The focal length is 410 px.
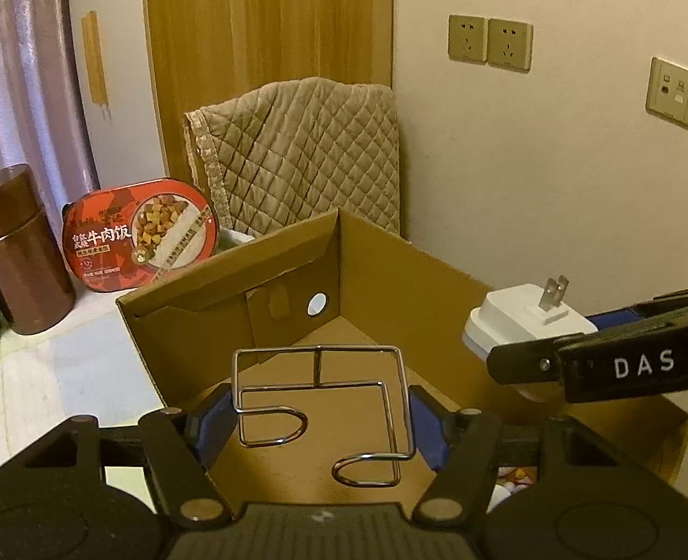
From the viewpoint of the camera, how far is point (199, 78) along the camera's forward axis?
52.7 centimetres

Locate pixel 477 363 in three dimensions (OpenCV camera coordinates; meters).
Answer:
(0.106, 0.065, 0.308)

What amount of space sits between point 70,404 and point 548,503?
416 millimetres

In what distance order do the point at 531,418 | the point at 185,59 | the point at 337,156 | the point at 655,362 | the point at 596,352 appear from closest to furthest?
the point at 655,362
the point at 596,352
the point at 531,418
the point at 185,59
the point at 337,156

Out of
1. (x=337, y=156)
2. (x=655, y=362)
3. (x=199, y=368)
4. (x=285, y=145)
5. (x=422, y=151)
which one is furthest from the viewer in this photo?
(x=422, y=151)

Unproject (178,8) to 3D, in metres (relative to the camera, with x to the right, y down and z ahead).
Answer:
(-0.226, -0.385, 0.449)

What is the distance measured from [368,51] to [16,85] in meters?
1.04

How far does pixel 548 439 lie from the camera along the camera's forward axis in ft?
0.26

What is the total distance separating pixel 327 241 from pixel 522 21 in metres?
0.54

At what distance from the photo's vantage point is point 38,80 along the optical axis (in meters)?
0.90

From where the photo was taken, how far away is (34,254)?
381 millimetres

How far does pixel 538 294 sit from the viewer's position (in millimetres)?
200

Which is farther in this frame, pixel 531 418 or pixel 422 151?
pixel 422 151

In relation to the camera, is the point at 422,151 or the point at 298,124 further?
the point at 422,151

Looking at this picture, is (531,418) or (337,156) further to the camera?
(337,156)

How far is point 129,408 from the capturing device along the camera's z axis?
0.33 meters

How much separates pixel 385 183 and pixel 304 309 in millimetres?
464

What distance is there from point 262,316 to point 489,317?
0.22 metres

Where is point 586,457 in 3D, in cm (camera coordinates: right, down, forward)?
(5.6, 4.0, 7.5)

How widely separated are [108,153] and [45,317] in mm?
644

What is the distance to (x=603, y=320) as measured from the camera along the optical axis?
0.19m

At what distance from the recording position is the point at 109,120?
76.0 cm

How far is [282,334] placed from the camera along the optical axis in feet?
1.27
